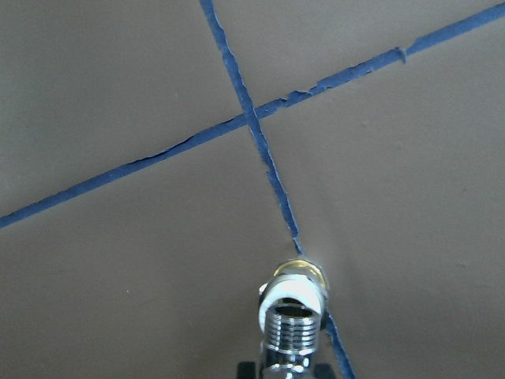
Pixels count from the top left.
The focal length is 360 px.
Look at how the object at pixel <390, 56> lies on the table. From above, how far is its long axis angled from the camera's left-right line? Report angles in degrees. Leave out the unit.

21

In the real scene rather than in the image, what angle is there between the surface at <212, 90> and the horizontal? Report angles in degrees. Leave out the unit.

0

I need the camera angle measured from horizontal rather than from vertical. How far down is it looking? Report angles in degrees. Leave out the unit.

79

